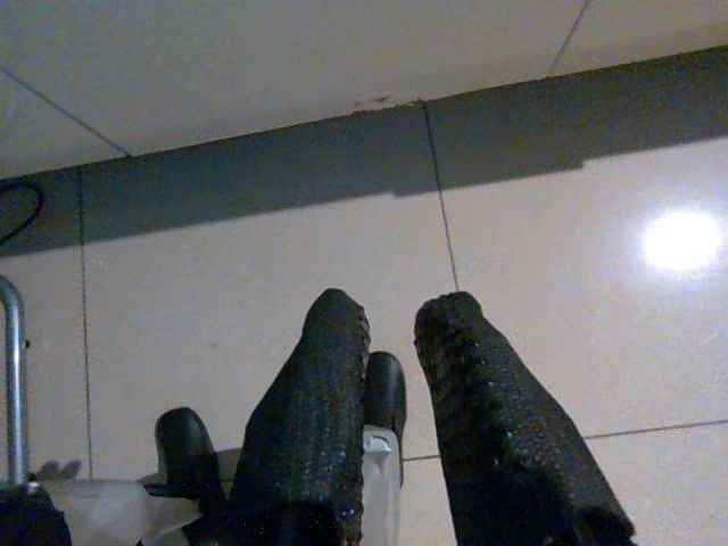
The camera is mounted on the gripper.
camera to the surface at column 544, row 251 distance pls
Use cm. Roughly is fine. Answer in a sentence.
That's 64 centimeters.
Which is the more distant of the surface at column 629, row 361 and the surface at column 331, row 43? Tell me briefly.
Looks like the surface at column 629, row 361.
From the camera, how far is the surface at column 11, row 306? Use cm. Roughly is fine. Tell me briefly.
69 centimeters from the camera.
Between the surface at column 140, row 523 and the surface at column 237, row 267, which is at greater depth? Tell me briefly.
The surface at column 237, row 267, by depth.
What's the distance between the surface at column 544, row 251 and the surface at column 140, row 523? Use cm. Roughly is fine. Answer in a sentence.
That's roughly 59 centimeters.
